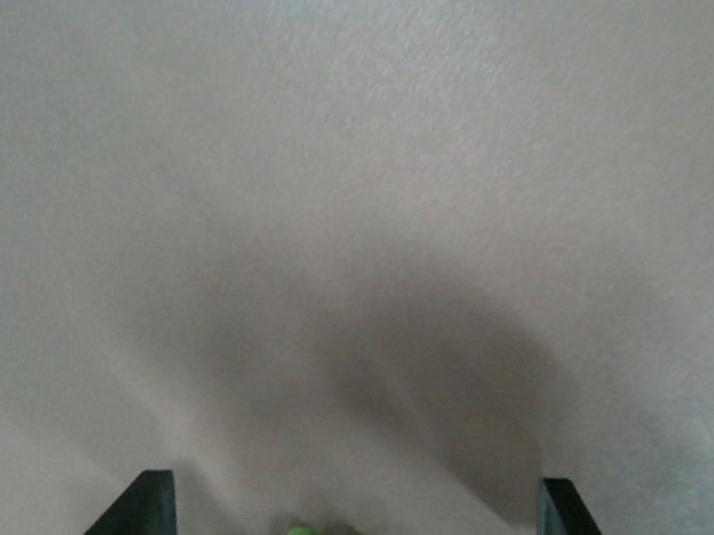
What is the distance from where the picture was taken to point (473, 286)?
0.145 m

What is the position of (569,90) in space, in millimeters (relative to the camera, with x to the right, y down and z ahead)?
(48, -40, 137)

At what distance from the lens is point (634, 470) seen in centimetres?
14.5

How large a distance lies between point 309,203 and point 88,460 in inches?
3.46

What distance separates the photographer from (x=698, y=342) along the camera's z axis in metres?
0.140

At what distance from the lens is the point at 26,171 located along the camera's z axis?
0.511 ft

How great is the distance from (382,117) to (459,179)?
0.023 meters

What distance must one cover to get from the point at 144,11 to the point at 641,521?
0.559 feet

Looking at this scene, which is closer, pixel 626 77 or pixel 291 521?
pixel 626 77

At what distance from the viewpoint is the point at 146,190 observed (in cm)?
15.3

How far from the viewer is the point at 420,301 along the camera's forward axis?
14.7cm

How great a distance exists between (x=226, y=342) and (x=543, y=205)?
0.083 meters

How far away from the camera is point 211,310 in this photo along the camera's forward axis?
154 mm

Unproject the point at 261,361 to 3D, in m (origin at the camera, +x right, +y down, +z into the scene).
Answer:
(-0.023, 0.023, 0.154)

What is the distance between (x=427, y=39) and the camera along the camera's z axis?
5.52 inches

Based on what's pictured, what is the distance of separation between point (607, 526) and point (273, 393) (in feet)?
0.290

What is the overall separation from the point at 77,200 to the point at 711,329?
15.5cm

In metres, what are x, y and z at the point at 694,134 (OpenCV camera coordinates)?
(0.076, -0.030, 0.135)

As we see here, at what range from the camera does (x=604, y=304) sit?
14.2cm
